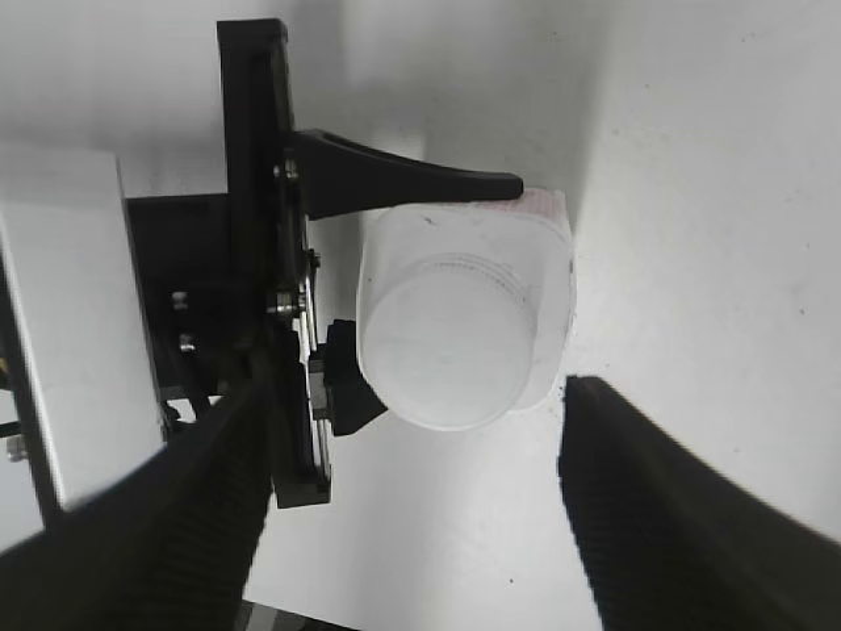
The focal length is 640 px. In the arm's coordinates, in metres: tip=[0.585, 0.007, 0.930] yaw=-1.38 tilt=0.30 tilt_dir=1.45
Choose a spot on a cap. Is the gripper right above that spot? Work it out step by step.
Cap: pixel (447, 335)
Spot straight below the gripper: (446, 370)
Gap right in the picture ≈ 0.000 m
Gap up in the picture ≈ 0.007 m
Picture right, in the arm's axes = (cos(yaw), sin(yaw)) = (cos(-1.38), sin(-1.38)) = (0.190, -0.982)
Picture up, in the arm's axes = (-sin(yaw), cos(yaw)) = (0.982, 0.190)
Move = gap right * picture right + gap up * picture up = 0.000 * (0.190, -0.982) + 0.007 * (0.982, 0.190) = (0.007, 0.001) m
New position = tip + move = (0.585, 0.007) + (0.007, 0.001) = (0.592, 0.008) m
Distance to move = sqrt(0.007^2 + 0.001^2) = 0.007 m
Lined up (within 0.02 m)? 0.007 < 0.02, so yes
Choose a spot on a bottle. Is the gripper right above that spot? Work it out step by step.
Bottle: pixel (551, 281)
Spot straight below the gripper: (446, 370)
Gap right in the picture ≈ 0.021 m
Gap up in the picture ≈ 0.012 m
Picture right, in the arm's axes = (cos(yaw), sin(yaw)) = (cos(-1.38), sin(-1.38)) = (0.190, -0.982)
Picture up, in the arm's axes = (-sin(yaw), cos(yaw)) = (0.982, 0.190)
Move = gap right * picture right + gap up * picture up = 0.021 * (0.190, -0.982) + 0.012 * (0.982, 0.190) = (0.016, -0.018) m
New position = tip + move = (0.585, 0.007) + (0.016, -0.018) = (0.601, -0.011) m
Distance to move = sqrt(0.016^2 + (-0.018)^2) = 0.024 m
Lined up (within 0.02 m)? 0.024 >= 0.02, so no
